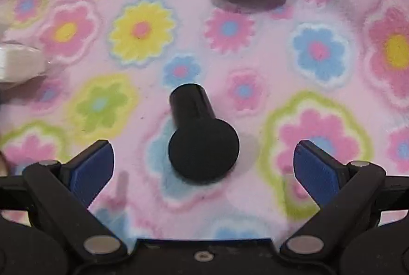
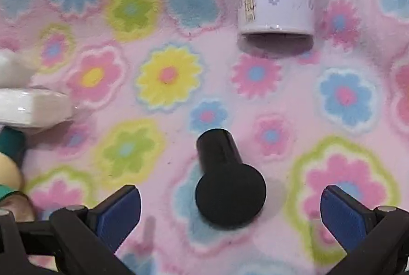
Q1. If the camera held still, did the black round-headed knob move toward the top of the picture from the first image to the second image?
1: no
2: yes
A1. 1

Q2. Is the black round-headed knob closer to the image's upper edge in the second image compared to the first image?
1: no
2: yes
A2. 1

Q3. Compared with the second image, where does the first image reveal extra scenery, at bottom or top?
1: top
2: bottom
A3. 2

